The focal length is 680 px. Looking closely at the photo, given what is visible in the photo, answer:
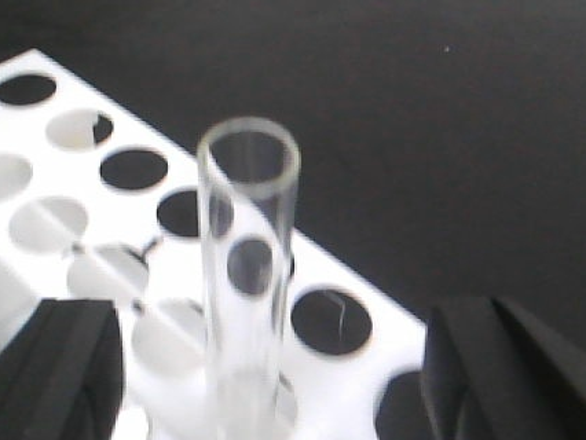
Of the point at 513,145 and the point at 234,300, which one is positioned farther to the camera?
the point at 513,145

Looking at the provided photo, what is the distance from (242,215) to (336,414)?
97mm

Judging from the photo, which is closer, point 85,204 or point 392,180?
point 85,204

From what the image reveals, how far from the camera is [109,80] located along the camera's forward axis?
417 mm

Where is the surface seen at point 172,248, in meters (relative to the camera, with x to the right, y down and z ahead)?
(-0.038, 0.009, 0.212)

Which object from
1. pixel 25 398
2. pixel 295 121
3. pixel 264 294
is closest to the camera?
pixel 25 398

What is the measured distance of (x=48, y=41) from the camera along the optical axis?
0.437 meters

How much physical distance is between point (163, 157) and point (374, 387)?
0.112m

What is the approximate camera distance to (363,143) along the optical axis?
1.326 feet

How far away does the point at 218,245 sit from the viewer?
0.364 feet

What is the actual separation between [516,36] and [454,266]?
24.3 centimetres

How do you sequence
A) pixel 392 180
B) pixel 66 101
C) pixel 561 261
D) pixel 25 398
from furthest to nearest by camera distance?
1. pixel 392 180
2. pixel 561 261
3. pixel 66 101
4. pixel 25 398

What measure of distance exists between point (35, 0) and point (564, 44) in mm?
388

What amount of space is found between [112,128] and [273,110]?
172mm

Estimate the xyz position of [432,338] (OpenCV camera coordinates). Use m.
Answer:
(0.023, 0.019, 0.114)

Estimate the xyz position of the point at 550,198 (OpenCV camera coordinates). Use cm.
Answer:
(14.5, -1.2, 38.9)

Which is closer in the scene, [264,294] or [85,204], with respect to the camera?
[264,294]

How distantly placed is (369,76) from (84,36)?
0.194 meters

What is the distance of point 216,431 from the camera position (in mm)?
178

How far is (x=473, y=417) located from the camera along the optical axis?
9.4 centimetres

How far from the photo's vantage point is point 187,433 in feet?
0.577

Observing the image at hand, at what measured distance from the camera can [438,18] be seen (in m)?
0.514

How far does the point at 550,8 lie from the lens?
0.543 meters
